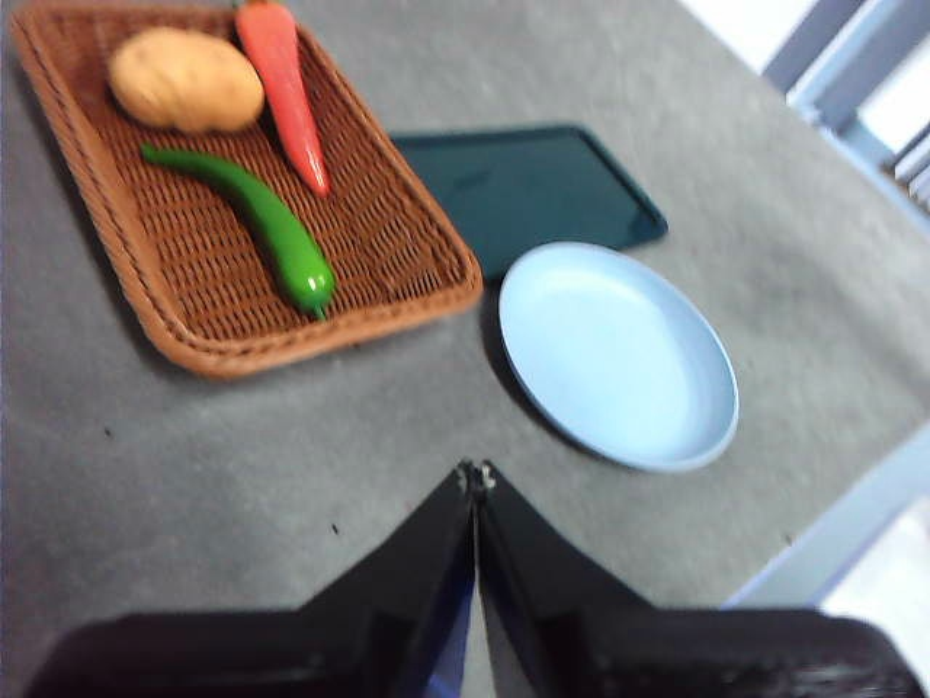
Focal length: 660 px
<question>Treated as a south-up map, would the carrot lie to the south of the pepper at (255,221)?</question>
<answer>Yes</answer>
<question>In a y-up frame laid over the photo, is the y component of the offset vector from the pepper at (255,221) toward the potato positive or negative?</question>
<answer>Positive</answer>
